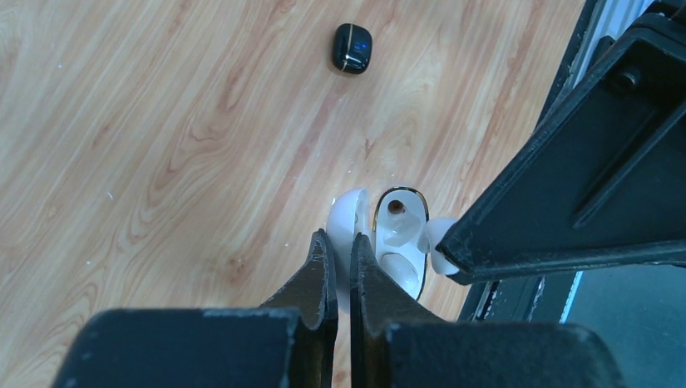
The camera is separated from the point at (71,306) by 327mm.
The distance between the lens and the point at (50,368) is 321mm.
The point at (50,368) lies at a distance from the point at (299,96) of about 349mm.
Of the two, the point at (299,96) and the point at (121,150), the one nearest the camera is the point at (121,150).
